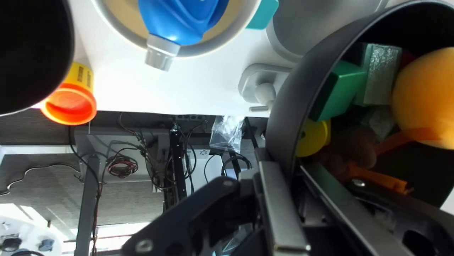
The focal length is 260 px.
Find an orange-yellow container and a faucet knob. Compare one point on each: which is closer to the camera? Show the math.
Orange-yellow container: pixel (71, 99), depth ≈ 26.5 cm
Faucet knob: pixel (265, 93), depth ≈ 34.0 cm
Compare the depths: 26.5 < 34.0
Closer to the camera: orange-yellow container
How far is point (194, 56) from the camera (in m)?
0.22
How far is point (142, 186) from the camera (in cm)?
237.5
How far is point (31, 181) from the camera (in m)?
2.09
